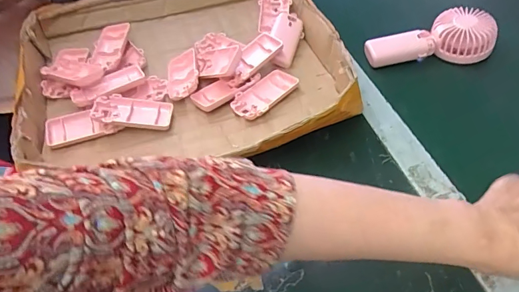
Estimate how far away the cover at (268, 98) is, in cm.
54.6
